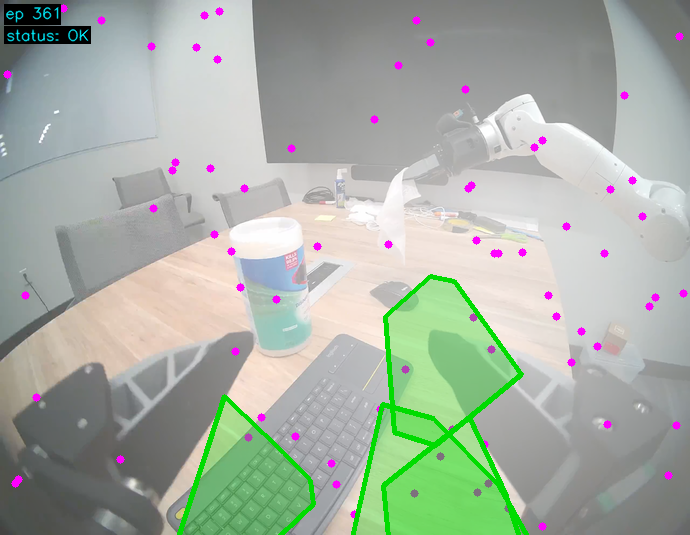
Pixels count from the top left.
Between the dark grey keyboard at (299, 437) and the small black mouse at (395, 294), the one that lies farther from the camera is the small black mouse.
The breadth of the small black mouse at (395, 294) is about 3 inches.
